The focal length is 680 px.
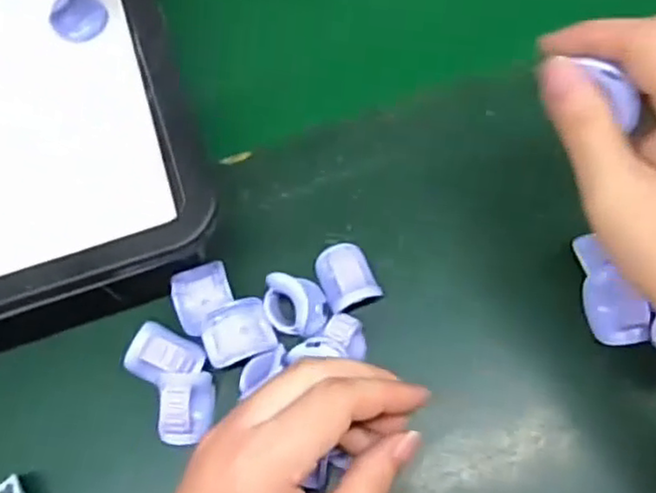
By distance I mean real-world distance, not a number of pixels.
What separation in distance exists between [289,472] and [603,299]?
0.204 meters

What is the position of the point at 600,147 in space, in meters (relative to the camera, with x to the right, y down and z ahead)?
(0.113, -0.041, 0.283)

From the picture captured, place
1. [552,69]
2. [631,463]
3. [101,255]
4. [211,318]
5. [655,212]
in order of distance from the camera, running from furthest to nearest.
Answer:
[631,463]
[211,318]
[101,255]
[552,69]
[655,212]

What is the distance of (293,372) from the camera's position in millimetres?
307

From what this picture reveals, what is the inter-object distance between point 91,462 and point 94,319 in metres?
0.099

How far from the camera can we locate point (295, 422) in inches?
11.01

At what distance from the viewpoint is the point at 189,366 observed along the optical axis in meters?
0.369

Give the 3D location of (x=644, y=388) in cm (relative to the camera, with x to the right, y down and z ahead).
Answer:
(19.4, 8.7, 41.9)

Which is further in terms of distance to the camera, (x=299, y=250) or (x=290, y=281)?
(x=299, y=250)

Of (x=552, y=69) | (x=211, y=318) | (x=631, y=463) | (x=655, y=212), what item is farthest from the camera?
(x=631, y=463)

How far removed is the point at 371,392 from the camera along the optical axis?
29.8cm

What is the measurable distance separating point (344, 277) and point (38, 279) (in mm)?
155

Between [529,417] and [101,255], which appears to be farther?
[529,417]

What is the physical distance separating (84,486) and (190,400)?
0.169 m

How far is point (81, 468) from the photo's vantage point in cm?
46.5

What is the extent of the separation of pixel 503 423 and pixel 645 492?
91 millimetres

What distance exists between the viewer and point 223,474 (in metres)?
0.268

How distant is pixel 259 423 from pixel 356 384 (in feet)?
0.148

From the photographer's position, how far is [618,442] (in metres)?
0.424

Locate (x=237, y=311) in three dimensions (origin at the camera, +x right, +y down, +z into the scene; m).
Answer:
(-0.050, 0.036, 0.376)

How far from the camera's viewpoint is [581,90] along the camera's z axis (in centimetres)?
29.4

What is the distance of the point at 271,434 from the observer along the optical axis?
10.85 inches

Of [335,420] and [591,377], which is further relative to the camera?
[591,377]
